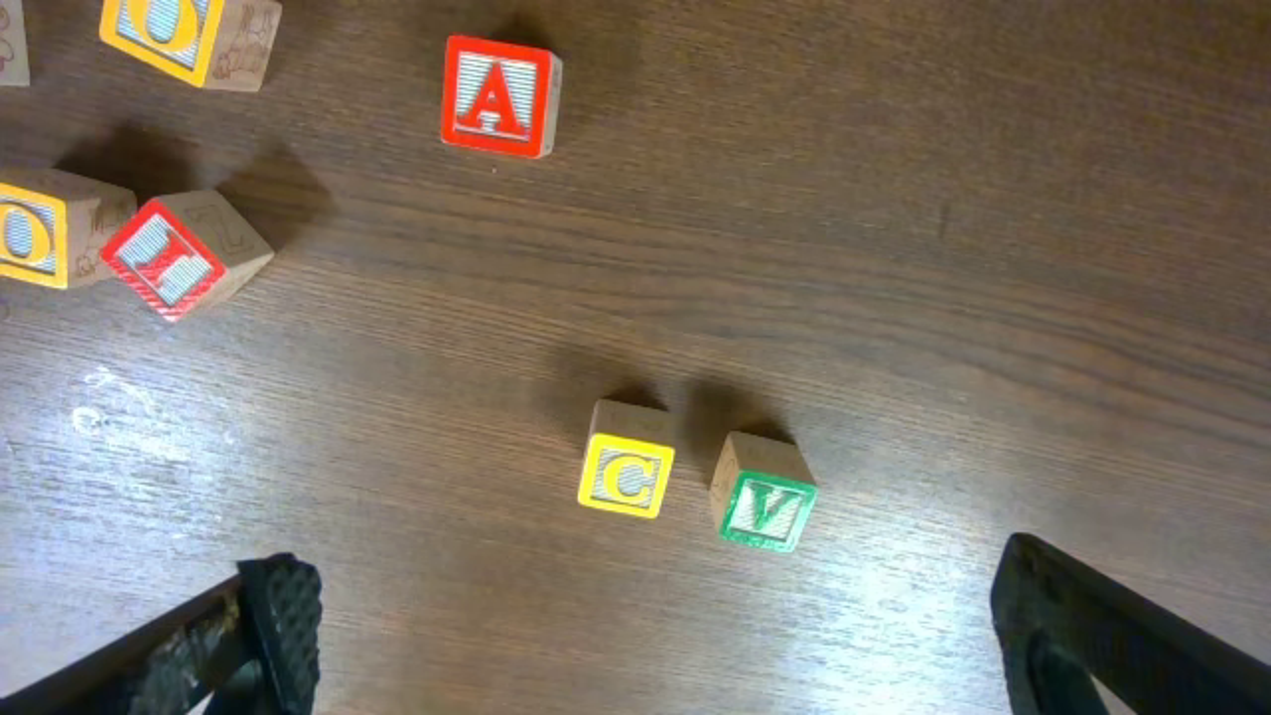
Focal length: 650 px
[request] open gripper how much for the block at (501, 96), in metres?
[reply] Around 0.033 m.
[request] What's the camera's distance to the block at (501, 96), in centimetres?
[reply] Around 18.6 cm.
